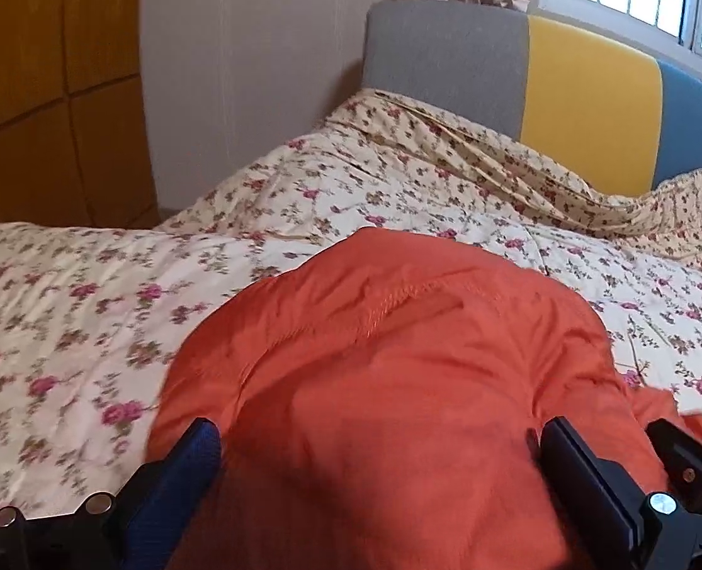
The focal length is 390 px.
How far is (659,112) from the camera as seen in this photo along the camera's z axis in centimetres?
69.4

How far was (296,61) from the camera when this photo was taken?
1.145 metres

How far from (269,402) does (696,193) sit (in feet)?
3.765

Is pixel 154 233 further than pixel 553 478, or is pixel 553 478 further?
pixel 154 233

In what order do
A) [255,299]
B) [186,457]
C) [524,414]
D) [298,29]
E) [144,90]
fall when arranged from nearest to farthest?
1. [186,457]
2. [524,414]
3. [255,299]
4. [298,29]
5. [144,90]

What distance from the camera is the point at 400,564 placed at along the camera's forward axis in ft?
0.226

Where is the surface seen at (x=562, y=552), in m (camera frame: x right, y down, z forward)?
(0.050, 0.065, 0.067)

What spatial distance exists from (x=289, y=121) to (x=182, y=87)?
0.482 meters

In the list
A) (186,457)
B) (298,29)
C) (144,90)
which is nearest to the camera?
(186,457)

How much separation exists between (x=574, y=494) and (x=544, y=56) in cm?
97.3

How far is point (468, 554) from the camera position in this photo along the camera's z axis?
2.76 inches

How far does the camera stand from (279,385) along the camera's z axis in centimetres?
11.3

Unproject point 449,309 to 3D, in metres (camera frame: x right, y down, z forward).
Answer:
(0.033, 0.008, 0.129)

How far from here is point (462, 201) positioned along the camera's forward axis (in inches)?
33.07

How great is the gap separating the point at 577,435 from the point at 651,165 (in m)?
1.021

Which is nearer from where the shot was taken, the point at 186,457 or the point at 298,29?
the point at 186,457

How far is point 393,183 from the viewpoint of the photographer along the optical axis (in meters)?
0.657

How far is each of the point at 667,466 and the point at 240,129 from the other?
149.3cm

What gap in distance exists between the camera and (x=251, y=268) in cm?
34.7

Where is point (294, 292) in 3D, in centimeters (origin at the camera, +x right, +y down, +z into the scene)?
(-2.0, 0.3, 13.9)

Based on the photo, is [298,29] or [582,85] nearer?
[582,85]

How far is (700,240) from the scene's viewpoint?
723 millimetres

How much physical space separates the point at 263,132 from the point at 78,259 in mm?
1092
